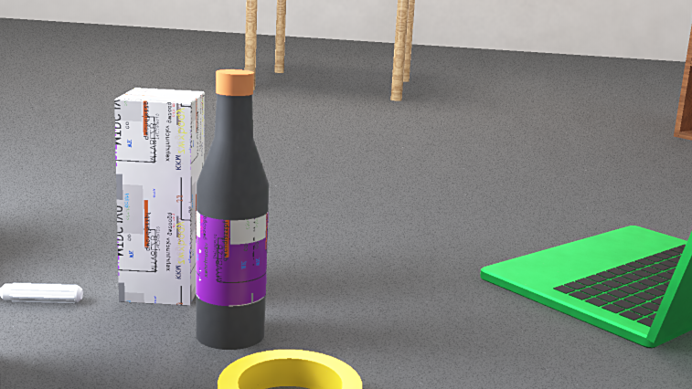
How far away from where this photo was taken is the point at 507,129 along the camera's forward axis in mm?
1753

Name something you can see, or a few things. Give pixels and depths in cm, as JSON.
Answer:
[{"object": "box", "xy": [158, 194], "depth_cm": 74.2}, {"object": "screwdriver", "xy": [34, 292], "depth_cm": 75.3}, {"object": "bottle", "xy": [231, 224], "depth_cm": 65.9}]

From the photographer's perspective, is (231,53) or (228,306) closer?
(228,306)

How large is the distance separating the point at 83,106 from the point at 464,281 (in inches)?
45.25

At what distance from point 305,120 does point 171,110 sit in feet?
3.328

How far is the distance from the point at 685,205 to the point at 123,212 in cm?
85.4

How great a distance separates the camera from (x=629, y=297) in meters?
0.818

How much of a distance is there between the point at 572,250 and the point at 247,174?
461 millimetres

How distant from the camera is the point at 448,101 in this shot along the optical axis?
6.829 ft

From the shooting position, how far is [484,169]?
54.29 inches

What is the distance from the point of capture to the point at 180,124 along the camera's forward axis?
0.724m

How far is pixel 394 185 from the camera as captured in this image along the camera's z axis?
124.2 centimetres

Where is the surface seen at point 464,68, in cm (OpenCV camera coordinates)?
(41.6, -44.4, 285.1)

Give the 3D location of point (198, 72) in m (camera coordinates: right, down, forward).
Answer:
(-0.428, -0.355, 2.366)

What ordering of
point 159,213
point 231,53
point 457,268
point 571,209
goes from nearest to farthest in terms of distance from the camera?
point 159,213 → point 457,268 → point 571,209 → point 231,53

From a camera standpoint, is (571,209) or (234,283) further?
(571,209)

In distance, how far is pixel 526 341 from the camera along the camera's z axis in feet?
2.419

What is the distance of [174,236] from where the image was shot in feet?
2.469
